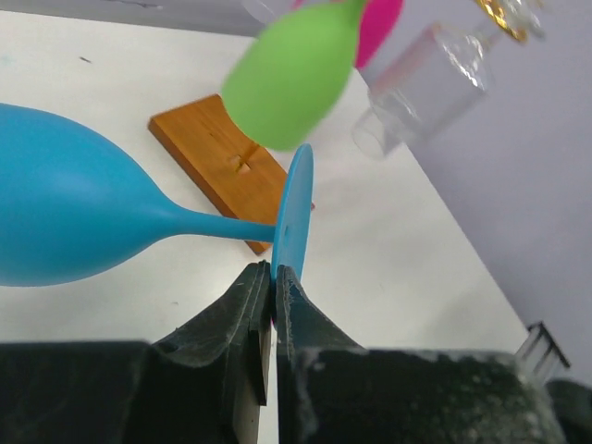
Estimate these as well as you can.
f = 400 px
the point at (169, 220)/the point at (225, 308) closer to camera	The point at (225, 308).
viewer distance to the point at (562, 255)	74.4 cm.
the point at (225, 308) / the point at (156, 89) distance	51.2 cm.
